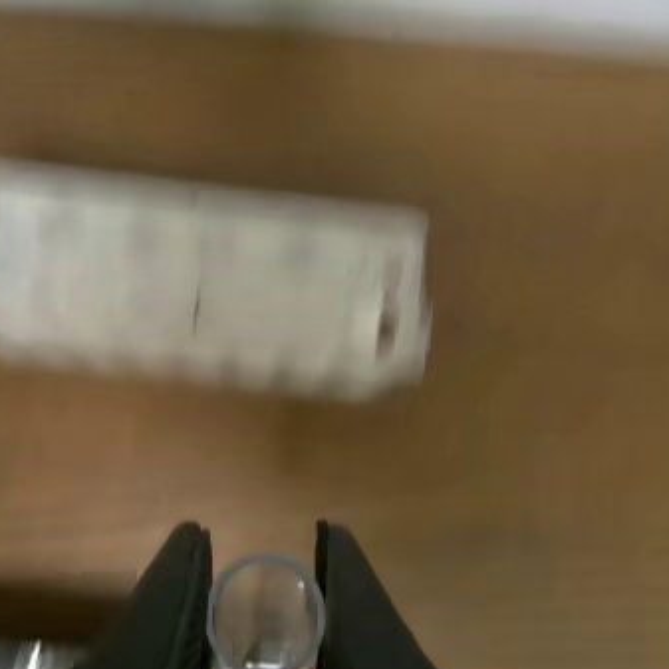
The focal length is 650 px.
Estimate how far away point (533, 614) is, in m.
0.305
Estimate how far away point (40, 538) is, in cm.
30.1
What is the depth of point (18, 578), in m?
0.298
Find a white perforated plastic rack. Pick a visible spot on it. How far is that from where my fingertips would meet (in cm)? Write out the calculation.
Where the fingertips would meet: at (263, 563), depth ≈ 9.9 cm
White perforated plastic rack: at (102, 270), depth ≈ 24.0 cm
Ahead = object depth − fingertip depth = 24.0 − 9.9 = 14.1 cm
Right of the fingertips ≈ -5.9 cm
Down from the fingertips ≈ -6.5 cm
Straight-line distance = √(ahead² + right² + down²) = √(14.1² + (-5.9)² + (-6.5)²) = 16.6 cm
